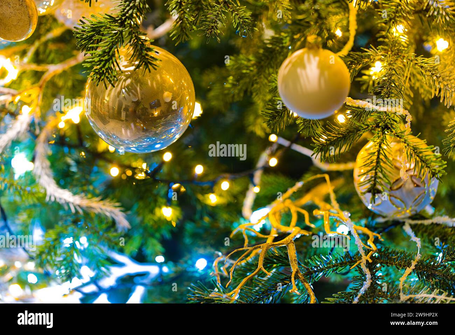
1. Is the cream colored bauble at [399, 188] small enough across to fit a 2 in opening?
No.
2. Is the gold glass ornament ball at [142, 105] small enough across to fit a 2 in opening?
No.
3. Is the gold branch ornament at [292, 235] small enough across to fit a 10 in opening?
Yes.
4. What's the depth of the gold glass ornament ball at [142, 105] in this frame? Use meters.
The camera is 0.355 m from the gold glass ornament ball at [142, 105].
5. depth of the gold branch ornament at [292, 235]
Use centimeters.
41.8 cm or so.
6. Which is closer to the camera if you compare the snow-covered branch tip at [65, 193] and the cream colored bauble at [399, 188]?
The cream colored bauble is in front.
